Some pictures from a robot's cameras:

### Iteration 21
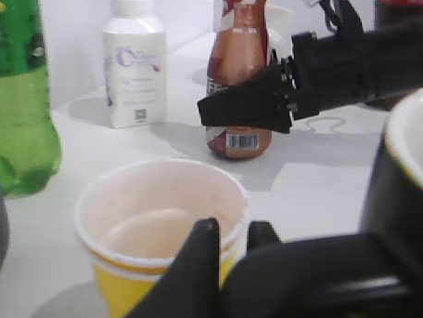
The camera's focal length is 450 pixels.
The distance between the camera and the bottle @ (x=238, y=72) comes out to 13.9 in.
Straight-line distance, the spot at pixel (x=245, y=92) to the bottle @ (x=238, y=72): 0.7 in.
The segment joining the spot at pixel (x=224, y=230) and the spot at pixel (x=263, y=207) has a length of 5.5 in.
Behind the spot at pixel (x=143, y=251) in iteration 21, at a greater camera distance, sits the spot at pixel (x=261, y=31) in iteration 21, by 5.3 in.
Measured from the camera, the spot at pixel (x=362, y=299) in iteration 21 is 2.6 in away.

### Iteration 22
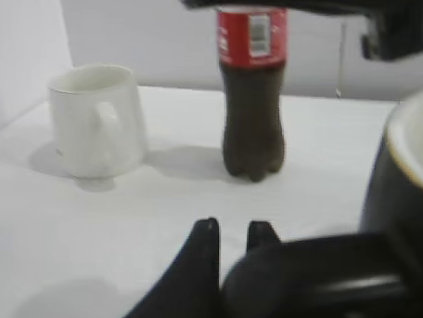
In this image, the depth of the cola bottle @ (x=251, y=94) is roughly 15.6 in.
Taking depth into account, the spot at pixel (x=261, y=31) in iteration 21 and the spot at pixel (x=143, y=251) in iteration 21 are 8.2 in apart.
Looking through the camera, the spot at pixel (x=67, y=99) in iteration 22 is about 16.3 in away.
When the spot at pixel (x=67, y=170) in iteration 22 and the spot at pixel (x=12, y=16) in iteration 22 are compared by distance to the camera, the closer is the spot at pixel (x=67, y=170) in iteration 22.
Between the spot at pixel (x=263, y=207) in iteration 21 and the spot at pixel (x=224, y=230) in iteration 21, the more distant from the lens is the spot at pixel (x=263, y=207) in iteration 21.
